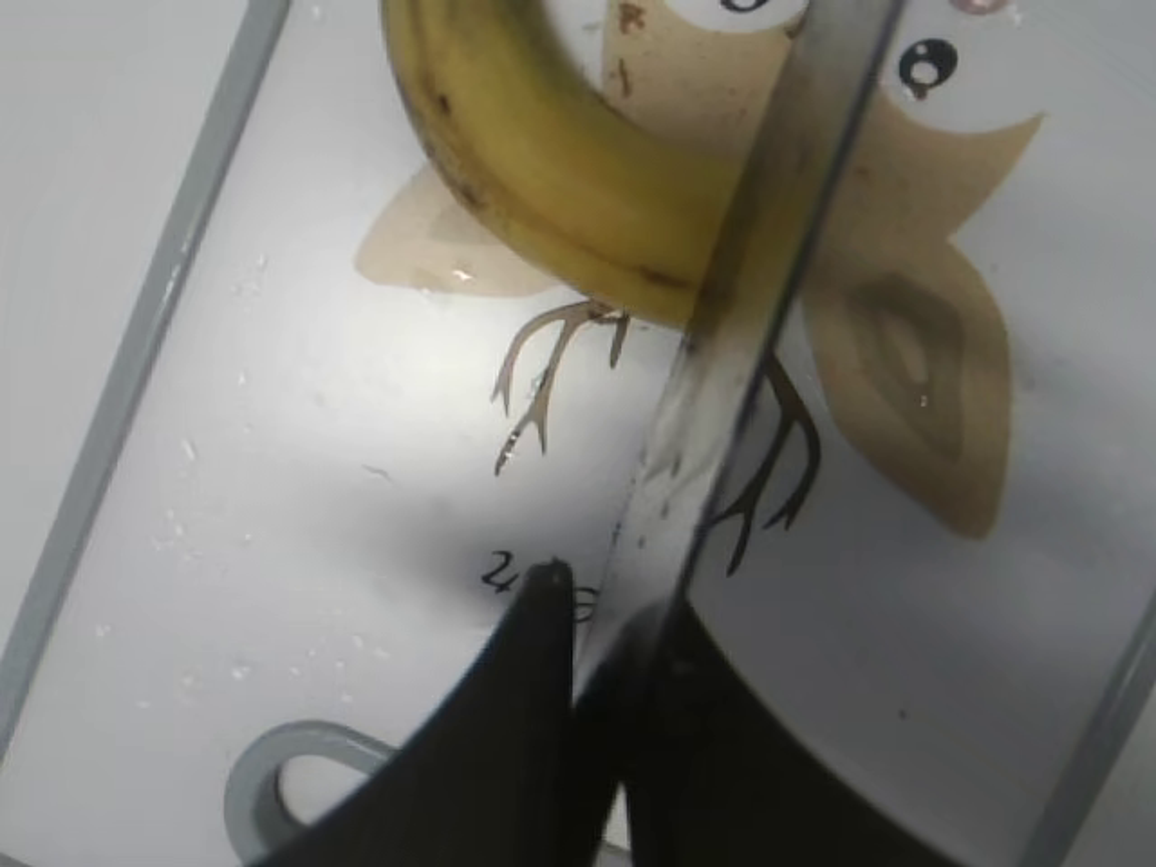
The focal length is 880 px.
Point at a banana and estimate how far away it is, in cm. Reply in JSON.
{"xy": [616, 208], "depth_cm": 15.1}
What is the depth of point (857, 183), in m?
0.178
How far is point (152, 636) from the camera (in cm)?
19.5
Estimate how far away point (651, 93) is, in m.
0.178
